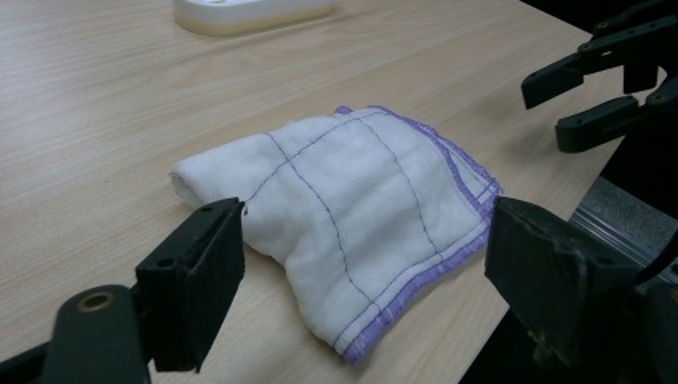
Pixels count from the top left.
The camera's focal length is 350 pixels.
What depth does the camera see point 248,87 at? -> 25.4cm.
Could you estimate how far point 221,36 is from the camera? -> 29.3cm.
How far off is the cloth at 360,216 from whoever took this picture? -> 15.8cm.
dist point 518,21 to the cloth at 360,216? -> 44.2cm.
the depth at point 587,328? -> 6.2cm.
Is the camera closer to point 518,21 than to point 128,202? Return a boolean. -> False
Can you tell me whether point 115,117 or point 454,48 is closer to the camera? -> Point 115,117.
